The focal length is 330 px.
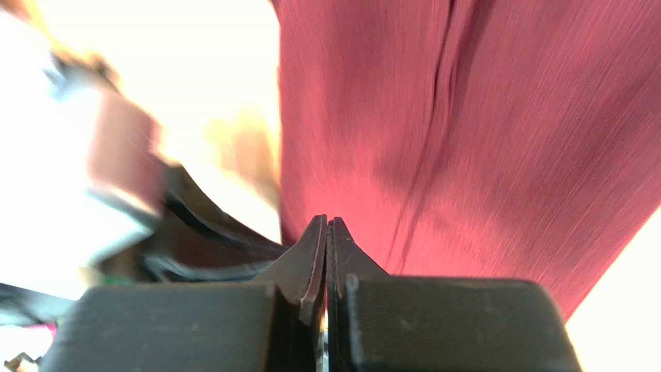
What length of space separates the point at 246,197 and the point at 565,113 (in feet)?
0.636

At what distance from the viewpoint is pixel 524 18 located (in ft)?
0.385

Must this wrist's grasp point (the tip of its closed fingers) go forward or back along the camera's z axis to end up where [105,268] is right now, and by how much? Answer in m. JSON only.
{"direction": "back", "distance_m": 0.023}

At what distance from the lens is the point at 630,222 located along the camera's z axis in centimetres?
13.2

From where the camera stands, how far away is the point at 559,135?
0.129 m

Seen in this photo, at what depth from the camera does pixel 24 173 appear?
8.4 centimetres

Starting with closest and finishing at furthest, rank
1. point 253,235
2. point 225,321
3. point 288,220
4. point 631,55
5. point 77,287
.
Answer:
1. point 225,321
2. point 631,55
3. point 77,287
4. point 253,235
5. point 288,220

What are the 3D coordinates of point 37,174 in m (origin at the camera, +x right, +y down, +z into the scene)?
(-0.074, -0.003, 0.085)

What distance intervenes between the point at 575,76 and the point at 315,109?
0.362ft

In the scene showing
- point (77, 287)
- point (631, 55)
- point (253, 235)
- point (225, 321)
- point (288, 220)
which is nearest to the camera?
point (225, 321)

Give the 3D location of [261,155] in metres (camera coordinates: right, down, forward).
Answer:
(-0.042, -0.019, 0.215)

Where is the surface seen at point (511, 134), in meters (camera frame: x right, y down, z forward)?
(0.077, -0.021, 0.137)

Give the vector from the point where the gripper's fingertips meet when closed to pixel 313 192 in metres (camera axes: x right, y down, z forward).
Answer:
(-0.007, -0.013, 0.055)

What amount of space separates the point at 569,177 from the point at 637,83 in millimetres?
39

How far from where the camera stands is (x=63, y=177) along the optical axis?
8.6 centimetres

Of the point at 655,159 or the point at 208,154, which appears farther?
the point at 208,154

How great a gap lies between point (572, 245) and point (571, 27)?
90 millimetres

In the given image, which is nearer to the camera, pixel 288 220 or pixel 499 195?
pixel 499 195

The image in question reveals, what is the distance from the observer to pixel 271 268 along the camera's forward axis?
0.089 meters

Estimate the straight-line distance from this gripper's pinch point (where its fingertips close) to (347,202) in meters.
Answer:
0.049

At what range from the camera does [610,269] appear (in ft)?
0.478

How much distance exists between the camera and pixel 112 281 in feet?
0.416

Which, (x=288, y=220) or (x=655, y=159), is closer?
(x=655, y=159)

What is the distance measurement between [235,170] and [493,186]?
164mm

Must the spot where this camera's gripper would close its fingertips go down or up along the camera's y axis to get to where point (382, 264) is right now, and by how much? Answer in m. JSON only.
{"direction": "down", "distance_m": 0.032}

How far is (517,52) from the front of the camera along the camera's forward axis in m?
0.123

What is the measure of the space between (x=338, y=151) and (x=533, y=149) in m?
0.090
